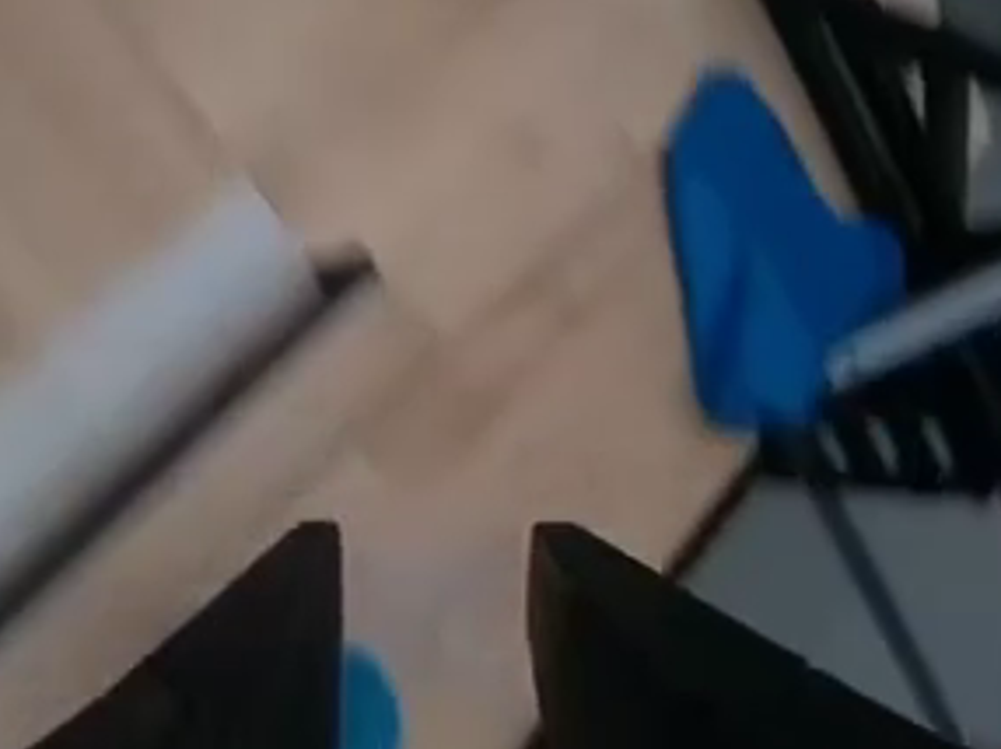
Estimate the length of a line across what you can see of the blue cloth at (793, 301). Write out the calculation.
True size ≈ 20.4 cm
Opposite edges: (763, 102), (811, 413)
Size in pixels = √((811 - 763)² + (413 - 102)²) = 315 px
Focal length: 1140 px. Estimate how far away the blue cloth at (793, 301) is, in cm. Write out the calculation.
Distance = focal length × true size / size in pixels = 1140 × 20.4 / 315 = 73.8 cm
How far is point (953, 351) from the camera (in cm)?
84.4
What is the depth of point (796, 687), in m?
0.071
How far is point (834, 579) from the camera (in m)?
2.253
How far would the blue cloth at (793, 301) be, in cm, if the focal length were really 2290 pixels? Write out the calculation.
Distance = focal length × true size / size in pixels = 2290 × 20.4 / 315 = 148.3 cm
